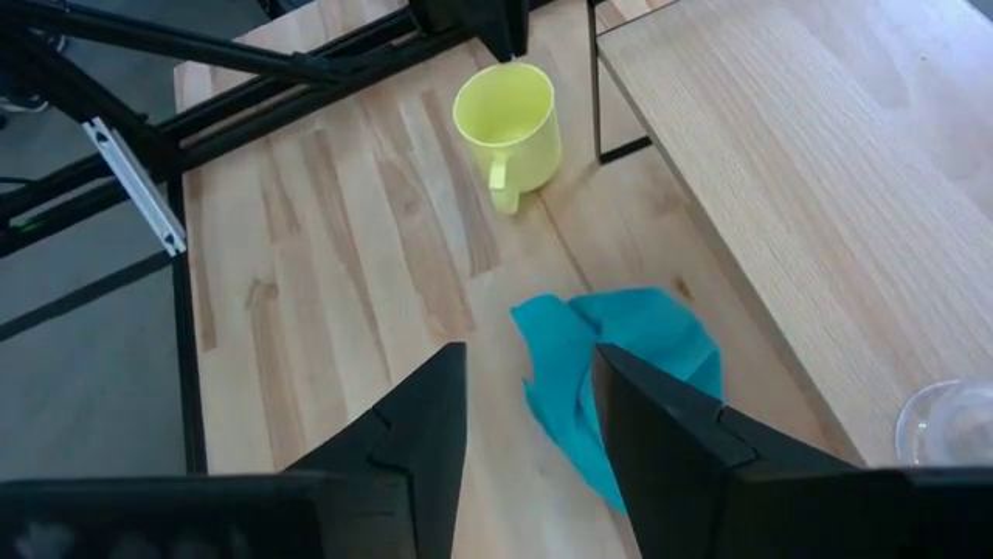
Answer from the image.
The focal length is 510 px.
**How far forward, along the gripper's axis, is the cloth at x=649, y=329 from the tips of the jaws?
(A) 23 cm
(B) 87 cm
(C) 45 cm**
(A) 23 cm

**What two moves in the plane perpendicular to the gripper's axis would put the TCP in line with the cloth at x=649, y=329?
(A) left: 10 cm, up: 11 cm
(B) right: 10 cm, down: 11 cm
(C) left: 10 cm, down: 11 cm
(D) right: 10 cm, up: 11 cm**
(B) right: 10 cm, down: 11 cm

